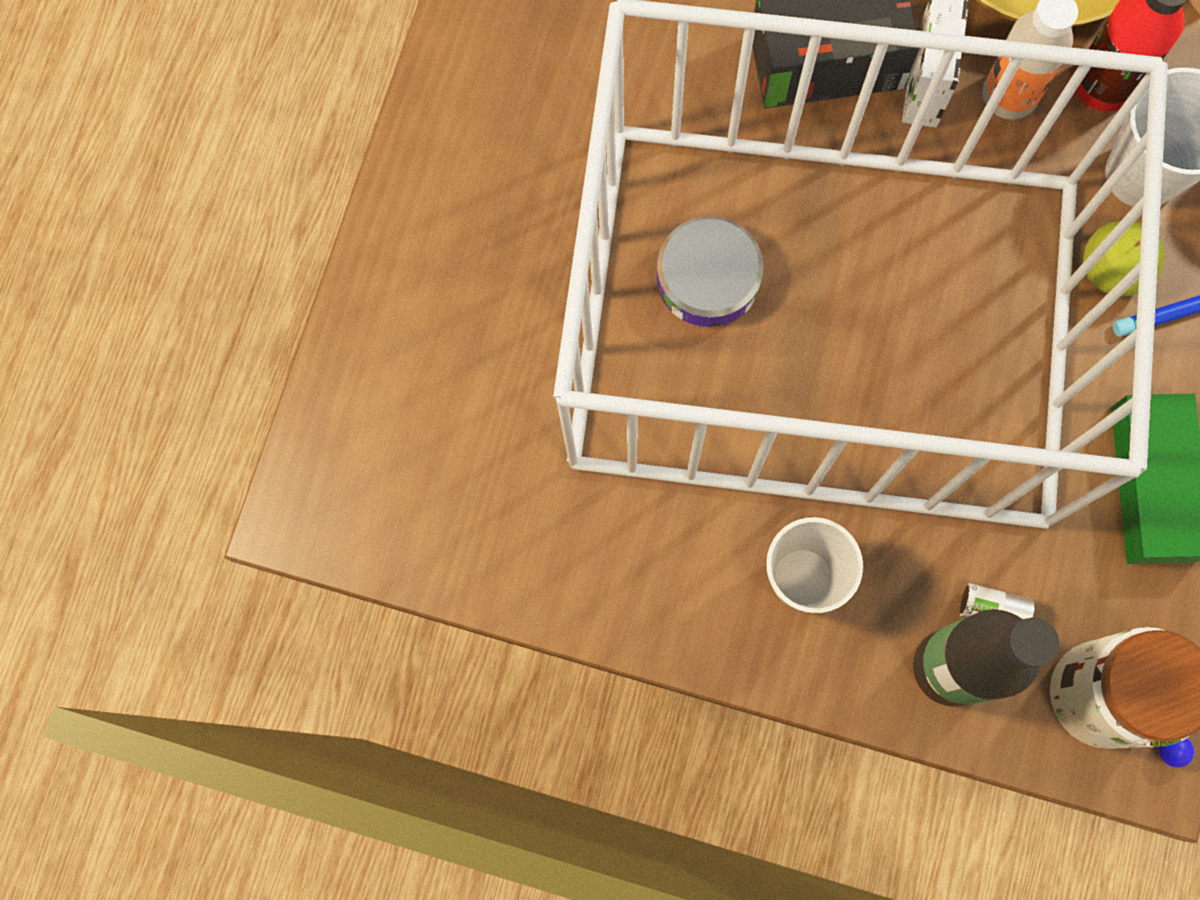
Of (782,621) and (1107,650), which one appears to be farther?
(782,621)

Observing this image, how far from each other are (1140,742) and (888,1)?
1.971 feet

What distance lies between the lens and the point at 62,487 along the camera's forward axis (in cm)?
205.6

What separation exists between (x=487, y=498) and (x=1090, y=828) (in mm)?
1184

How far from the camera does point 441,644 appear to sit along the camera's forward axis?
1996 millimetres

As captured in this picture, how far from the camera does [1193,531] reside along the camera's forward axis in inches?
42.65

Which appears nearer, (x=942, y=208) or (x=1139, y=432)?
(x=1139, y=432)

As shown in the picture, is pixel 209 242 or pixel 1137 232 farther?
pixel 209 242

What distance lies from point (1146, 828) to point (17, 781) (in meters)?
1.515

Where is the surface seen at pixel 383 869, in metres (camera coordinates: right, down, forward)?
(-0.293, 0.567, 1.932)

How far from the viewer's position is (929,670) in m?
1.046

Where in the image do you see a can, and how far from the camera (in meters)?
(709,271), 1.139 meters

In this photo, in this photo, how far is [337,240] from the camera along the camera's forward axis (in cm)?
118.9

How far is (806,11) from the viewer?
114.6 centimetres

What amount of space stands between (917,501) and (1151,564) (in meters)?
0.189

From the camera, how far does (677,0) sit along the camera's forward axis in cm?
123.0

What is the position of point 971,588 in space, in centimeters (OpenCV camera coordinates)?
(28.4, 10.6, 109.2)

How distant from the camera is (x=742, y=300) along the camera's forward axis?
3.720 ft

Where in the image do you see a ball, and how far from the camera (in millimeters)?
(1177, 753), 1061 millimeters
